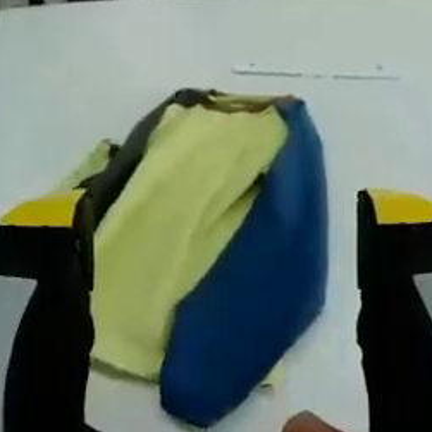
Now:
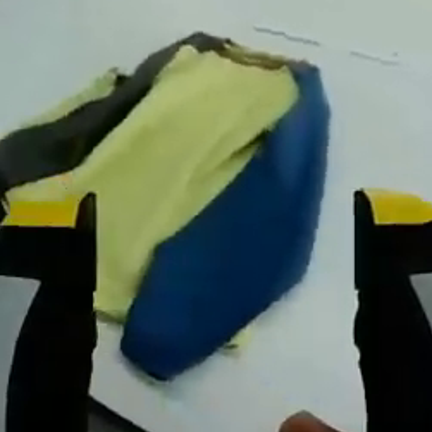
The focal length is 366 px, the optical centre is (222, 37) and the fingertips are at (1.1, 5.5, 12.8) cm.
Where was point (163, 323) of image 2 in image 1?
[193, 372]
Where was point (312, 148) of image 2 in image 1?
[310, 181]
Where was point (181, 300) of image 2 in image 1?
[206, 351]
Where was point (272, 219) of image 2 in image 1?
[281, 258]
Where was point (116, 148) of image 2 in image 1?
[118, 221]
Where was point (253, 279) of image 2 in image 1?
[273, 318]
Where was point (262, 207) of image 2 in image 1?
[269, 248]
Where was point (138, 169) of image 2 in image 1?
[140, 240]
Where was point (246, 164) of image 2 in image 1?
[249, 209]
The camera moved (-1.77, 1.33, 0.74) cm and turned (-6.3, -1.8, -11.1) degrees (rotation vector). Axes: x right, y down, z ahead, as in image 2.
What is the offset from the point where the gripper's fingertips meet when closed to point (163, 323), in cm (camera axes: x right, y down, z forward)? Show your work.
Same point in image 1: (193, 372)
Lens distortion: too large to triangulate
Depth: about 17.7 cm
Right of the camera: about -3.8 cm
Down from the camera: about 18.2 cm
From the fingertips = (right, down, depth) - fingertips = (-3.8, 18.2, 17.7) - (1.1, 5.5, 12.8) = (-4.9, 12.7, 4.9) cm
If I closed now, would that point be between the fingertips? no
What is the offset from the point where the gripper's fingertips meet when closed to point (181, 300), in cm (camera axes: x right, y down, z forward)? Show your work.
Same point in image 1: (206, 351)
Lens distortion: too large to triangulate
Depth: about 19.5 cm
Right of the camera: about -2.7 cm
Down from the camera: about 17.5 cm
From the fingertips = (right, down, depth) - fingertips = (-2.7, 17.5, 19.5) - (1.1, 5.5, 12.8) = (-3.8, 12.0, 6.7) cm
If I closed now, would that point be between the fingertips? no
